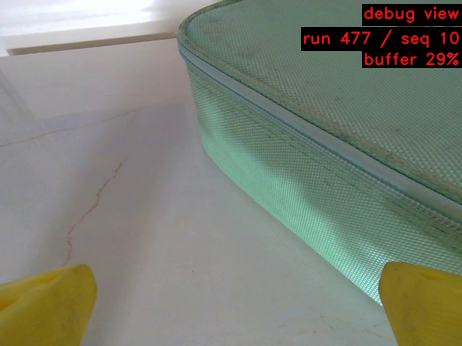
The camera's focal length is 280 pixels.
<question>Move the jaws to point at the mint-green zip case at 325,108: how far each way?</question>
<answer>The planar move that aligns the end effector with the mint-green zip case at 325,108 is 3.6 cm to the right and 4.6 cm up.</answer>
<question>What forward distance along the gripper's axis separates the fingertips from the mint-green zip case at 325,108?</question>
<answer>Along the tool axis, the mint-green zip case at 325,108 sits beyond the tool tip by 4.5 cm.</answer>
